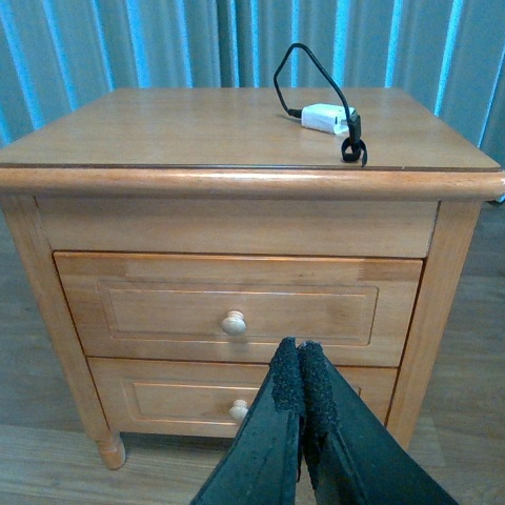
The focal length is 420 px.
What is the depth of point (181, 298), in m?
0.44
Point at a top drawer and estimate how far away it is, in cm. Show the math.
Pixel: (217, 226)
Edge pixels: (42, 224), (431, 230)
Apparent size = √((431 - 42)² + (230 - 224)²) = 389 px
Real size ≈ 36.9 cm
Distance = focal length × real size / apparent size = 420 × 36.9 / 389 = 39.8 cm
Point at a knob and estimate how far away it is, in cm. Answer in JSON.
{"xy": [234, 325], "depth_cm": 43.1}
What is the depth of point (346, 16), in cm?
122.8
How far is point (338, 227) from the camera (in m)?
0.38
